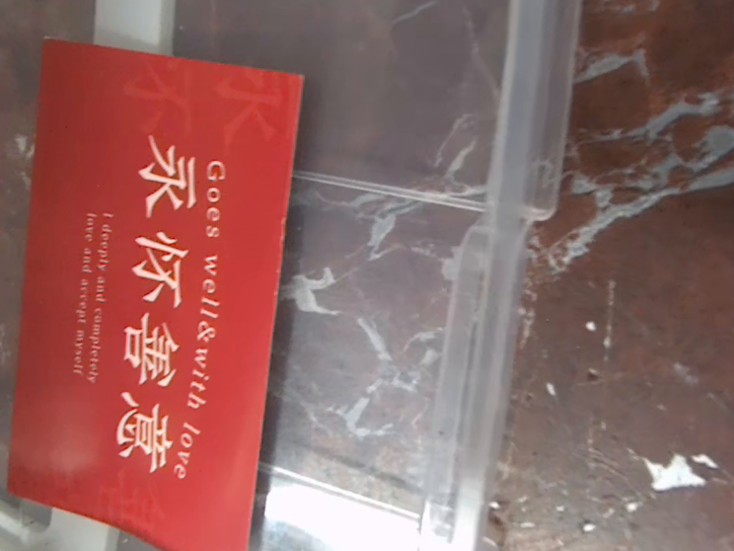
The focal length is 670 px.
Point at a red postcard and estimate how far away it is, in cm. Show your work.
Position in the image: (155, 305)
Opposite edges: (119, 529), (174, 58)
Apparent size = sqrt((174 - 119)^2 + (529 - 58)^2) = 474 px
Physical size: about 14.2 cm
Distance from the camera = focal length * physical size / apparent size = 670 * 14.2 / 474 = 20.1 cm
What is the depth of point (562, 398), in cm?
17.1
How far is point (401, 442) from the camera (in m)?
0.19
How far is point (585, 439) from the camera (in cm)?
17.0
